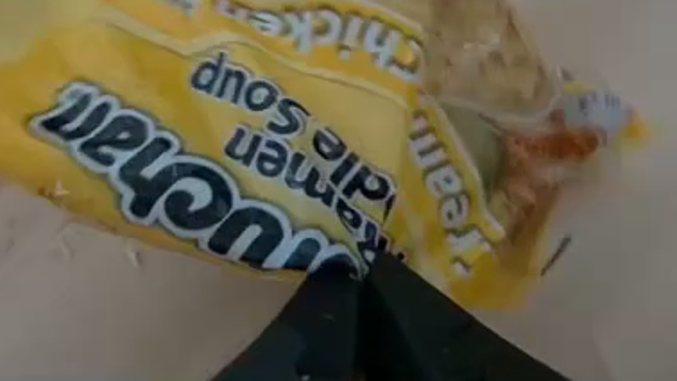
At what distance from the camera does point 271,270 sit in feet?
0.313

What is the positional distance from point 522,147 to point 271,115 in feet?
0.184

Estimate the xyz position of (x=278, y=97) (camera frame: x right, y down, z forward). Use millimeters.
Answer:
(-11, -17, 103)

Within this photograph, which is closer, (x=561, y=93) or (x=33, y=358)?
(x=561, y=93)

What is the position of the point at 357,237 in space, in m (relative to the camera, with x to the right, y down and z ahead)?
(0.003, 0.008, 0.100)

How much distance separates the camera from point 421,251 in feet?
0.353

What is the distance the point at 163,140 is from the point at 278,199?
0.022 meters

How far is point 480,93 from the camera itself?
12.0 centimetres

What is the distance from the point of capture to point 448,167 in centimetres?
11.2

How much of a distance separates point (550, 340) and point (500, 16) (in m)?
0.082

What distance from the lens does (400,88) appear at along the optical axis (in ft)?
0.353

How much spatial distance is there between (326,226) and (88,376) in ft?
0.335

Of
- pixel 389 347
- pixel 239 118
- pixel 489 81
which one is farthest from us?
pixel 489 81

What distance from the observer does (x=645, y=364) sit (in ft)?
0.481

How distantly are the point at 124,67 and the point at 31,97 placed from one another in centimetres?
1.7

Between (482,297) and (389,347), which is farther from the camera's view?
(482,297)

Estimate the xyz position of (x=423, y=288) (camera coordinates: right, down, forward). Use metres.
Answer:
(0.012, 0.014, 0.086)

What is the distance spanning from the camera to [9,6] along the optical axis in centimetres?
10.8

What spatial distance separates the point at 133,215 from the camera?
9.4 centimetres

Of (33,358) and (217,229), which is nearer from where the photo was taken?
(217,229)

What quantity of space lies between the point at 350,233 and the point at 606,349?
0.287ft

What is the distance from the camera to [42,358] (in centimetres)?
16.1

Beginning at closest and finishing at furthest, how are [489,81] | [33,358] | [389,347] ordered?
[389,347]
[489,81]
[33,358]
